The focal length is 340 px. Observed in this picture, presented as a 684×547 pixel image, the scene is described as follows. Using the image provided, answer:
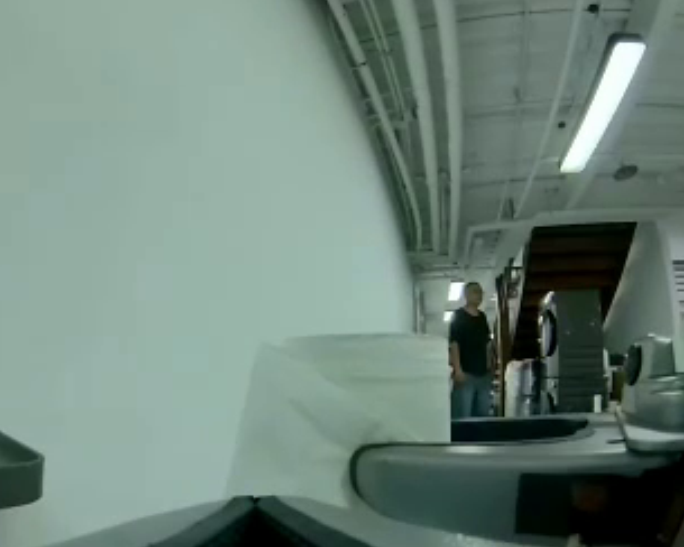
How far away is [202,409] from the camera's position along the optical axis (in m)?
0.355

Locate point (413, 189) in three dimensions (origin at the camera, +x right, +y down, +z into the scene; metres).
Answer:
(0.543, -0.630, 2.631)

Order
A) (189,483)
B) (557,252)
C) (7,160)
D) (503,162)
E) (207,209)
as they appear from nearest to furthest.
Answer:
(7,160)
(189,483)
(207,209)
(503,162)
(557,252)

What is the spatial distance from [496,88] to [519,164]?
90.8cm

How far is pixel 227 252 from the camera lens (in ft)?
1.467

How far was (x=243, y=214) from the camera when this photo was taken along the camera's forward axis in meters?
0.500

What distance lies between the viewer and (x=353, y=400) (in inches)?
5.16

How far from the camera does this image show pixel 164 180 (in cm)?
33.7

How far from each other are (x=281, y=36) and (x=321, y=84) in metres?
0.313

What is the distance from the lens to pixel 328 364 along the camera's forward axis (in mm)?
138

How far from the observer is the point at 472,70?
2.009 m

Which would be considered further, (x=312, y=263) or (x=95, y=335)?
(x=312, y=263)

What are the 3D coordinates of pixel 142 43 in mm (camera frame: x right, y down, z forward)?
(-205, -274, 314)

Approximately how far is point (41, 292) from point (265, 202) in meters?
0.425

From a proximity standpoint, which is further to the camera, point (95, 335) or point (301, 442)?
point (95, 335)

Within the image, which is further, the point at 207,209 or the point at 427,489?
the point at 207,209

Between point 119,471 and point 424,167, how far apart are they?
94.34 inches

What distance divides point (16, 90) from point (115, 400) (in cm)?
27.5

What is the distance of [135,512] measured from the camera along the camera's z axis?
233 mm

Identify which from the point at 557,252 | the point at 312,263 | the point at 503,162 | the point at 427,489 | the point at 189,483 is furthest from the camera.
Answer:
the point at 557,252

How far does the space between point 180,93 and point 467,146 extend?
2.712 meters

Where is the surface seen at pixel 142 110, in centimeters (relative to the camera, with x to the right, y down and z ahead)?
(-19.9, -18.3, 30.9)

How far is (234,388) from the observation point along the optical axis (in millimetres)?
427
